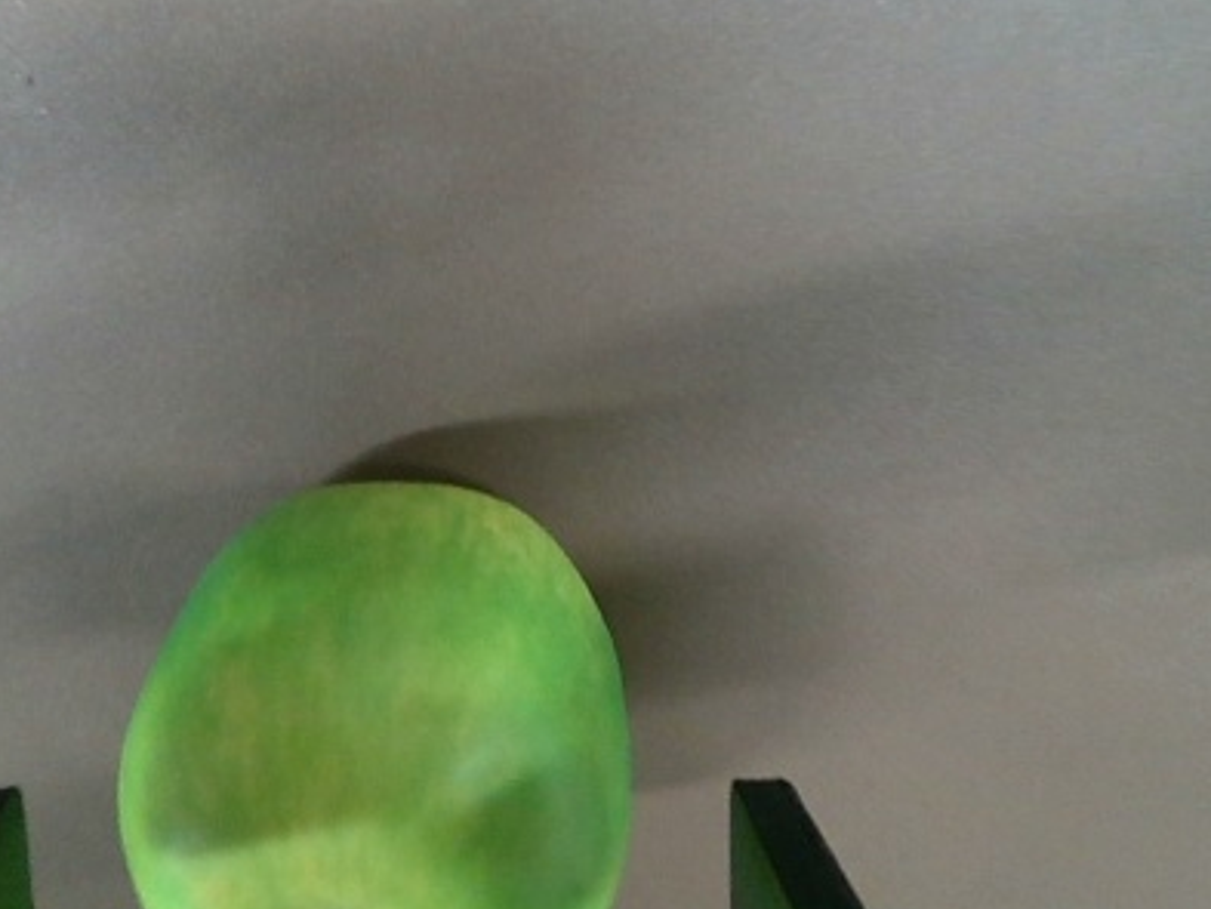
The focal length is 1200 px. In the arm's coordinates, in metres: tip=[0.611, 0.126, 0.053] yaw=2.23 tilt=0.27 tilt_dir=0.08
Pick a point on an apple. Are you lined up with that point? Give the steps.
Apple: pixel (374, 774)
Going straight down, the gripper lands at: (381, 805)
Offset right in the picture ≈ 0.001 m
Offset up in the picture ≈ 0.011 m
Picture right, in the arm's axes = (cos(yaw), sin(yaw)) = (cos(2.23), sin(2.23)) = (-0.612, 0.790)
Picture up, in the arm's axes = (-sin(yaw), cos(yaw)) = (-0.790, -0.612)
Move = offset right * picture right + offset up * picture up = 0.001 * (-0.612, 0.790) + 0.011 * (-0.790, -0.612) = (-0.009, -0.006) m
New position = tip + move = (0.611, 0.126) + (-0.009, -0.006) = (0.602, 0.120) m
Distance to move = sqrt((-0.009)^2 + (-0.006)^2) = 0.011 m
Lined up (within 0.02 m)? 0.011 < 0.02, so yes
